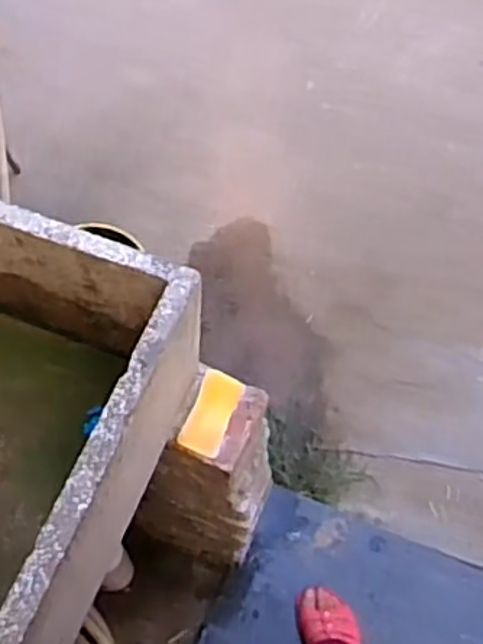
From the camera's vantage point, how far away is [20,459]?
2.907ft

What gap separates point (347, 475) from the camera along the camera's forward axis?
1.608 meters

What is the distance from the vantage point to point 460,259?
6.358 feet

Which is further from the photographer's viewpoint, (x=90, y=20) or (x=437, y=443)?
(x=90, y=20)

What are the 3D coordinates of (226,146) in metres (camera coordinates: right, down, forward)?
(-0.040, -0.438, 2.048)

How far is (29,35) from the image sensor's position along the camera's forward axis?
6.774ft

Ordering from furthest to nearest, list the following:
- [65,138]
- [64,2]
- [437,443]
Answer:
[64,2] > [65,138] > [437,443]

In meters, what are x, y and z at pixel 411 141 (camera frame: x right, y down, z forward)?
(0.424, -0.450, 2.069)

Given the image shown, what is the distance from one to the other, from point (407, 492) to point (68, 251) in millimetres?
1002

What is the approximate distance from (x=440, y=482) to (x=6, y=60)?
1435 millimetres

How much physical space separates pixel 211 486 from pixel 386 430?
69.6 centimetres

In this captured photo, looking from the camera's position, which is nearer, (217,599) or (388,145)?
(217,599)

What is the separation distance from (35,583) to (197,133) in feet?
5.249

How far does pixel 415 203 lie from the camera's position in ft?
6.540

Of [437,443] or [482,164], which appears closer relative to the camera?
[437,443]

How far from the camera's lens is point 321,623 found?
4.549 feet

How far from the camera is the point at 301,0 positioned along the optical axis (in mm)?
2410

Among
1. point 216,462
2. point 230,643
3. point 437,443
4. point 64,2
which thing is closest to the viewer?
point 216,462

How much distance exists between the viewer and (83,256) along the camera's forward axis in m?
0.791

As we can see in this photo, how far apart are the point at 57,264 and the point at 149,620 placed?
842 mm

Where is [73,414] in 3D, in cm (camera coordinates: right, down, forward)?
(-19.3, 10.6, 90.6)

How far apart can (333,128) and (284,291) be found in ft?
1.661

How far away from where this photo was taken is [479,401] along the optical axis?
1625mm
